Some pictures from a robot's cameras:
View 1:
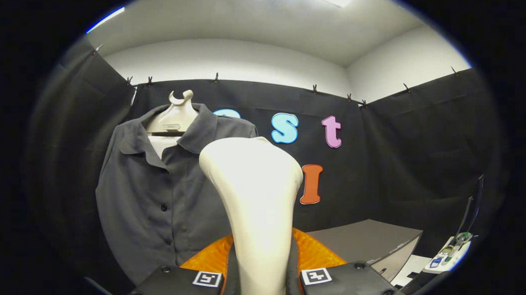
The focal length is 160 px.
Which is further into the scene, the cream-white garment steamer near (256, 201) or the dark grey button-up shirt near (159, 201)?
dark grey button-up shirt
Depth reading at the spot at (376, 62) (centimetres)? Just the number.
159.1
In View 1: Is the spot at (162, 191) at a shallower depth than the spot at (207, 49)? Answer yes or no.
yes
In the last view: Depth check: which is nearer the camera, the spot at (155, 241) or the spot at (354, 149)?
spot at (155, 241)
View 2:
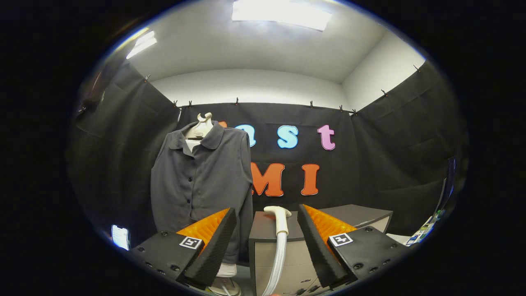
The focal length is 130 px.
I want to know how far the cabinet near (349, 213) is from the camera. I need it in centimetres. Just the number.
45.7
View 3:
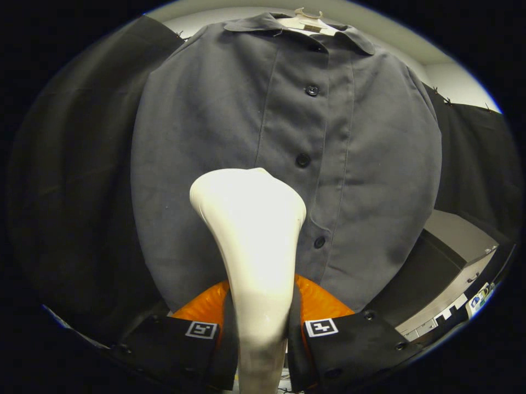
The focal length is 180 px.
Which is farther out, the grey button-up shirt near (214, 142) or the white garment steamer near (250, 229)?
grey button-up shirt
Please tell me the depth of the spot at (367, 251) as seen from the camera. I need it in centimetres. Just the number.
21.0
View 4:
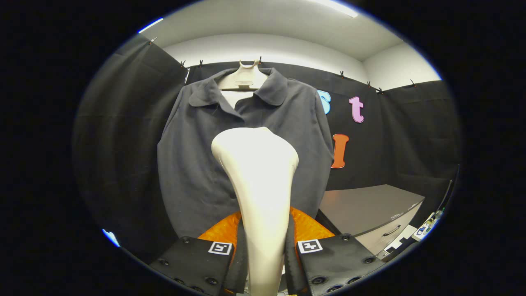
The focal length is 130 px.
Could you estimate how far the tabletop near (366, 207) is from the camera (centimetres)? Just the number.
32.2
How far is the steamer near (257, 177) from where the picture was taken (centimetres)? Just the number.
11.4
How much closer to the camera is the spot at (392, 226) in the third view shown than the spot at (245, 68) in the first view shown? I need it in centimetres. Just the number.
172.4
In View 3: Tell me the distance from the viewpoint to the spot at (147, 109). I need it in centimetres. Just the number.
16.0
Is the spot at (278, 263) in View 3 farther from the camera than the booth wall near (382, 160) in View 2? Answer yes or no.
no
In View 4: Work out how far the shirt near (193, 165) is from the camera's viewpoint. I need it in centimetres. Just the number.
29.4
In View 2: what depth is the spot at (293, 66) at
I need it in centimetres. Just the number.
212.4
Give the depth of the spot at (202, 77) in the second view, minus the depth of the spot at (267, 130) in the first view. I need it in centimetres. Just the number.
106.1
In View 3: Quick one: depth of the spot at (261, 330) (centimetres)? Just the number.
7.6
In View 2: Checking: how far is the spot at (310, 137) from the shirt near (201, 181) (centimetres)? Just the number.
108.4
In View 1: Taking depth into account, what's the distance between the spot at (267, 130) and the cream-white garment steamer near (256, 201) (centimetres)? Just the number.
102.5
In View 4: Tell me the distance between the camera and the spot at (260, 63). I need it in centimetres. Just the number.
95.1
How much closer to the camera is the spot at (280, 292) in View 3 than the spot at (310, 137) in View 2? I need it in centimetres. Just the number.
116.2
